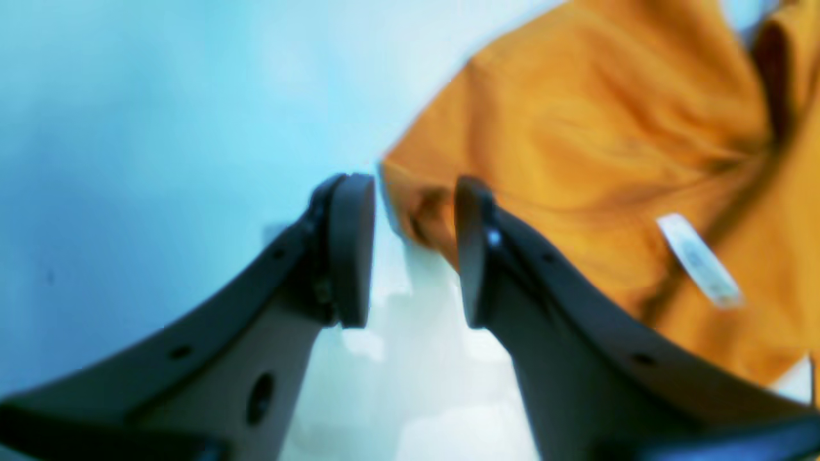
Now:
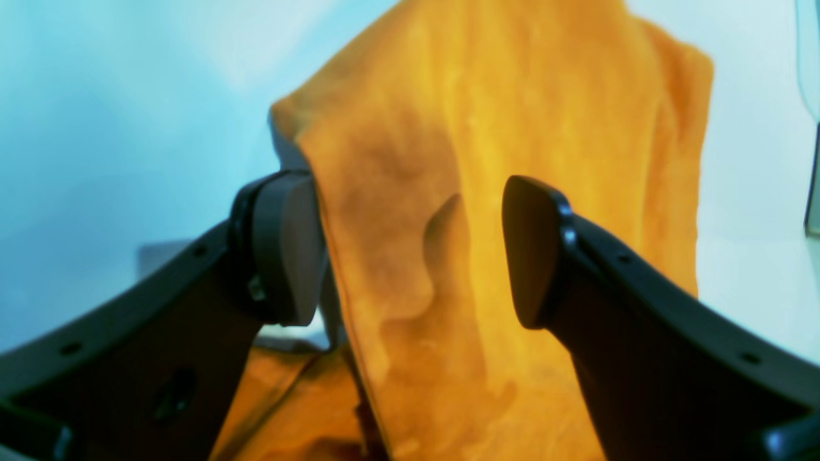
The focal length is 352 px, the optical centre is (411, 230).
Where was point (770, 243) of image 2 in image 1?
out of view
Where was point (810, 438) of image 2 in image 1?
on the gripper
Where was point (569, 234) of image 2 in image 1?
on the gripper
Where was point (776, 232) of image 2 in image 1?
out of view
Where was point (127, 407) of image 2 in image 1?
on the gripper
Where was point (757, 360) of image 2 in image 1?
on the gripper
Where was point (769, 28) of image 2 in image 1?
out of view
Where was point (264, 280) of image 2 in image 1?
on the gripper
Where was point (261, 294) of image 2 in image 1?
on the gripper
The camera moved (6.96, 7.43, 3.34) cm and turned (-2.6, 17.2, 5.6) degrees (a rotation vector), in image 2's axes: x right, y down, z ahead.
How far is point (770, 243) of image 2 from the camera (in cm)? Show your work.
Match in image 1: out of view, so can't triangulate
Estimated depth ≈ 26.8 cm
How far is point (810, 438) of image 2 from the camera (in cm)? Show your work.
Match in image 1: it moves with the camera, so can't triangulate
Estimated depth ≈ 3.9 cm
